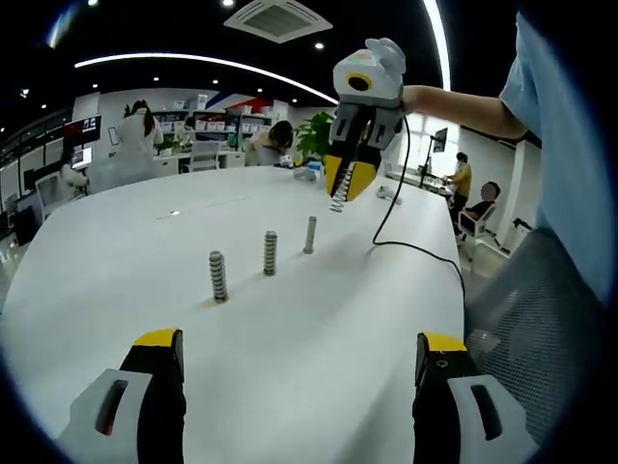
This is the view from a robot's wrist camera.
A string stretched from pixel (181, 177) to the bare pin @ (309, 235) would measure 83 cm.
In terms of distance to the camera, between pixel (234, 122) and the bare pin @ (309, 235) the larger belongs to pixel (234, 122).
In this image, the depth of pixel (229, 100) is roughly 474 cm.
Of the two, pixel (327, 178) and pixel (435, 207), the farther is pixel (435, 207).
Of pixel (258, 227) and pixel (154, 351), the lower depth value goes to pixel (154, 351).
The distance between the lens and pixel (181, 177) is 81 cm.
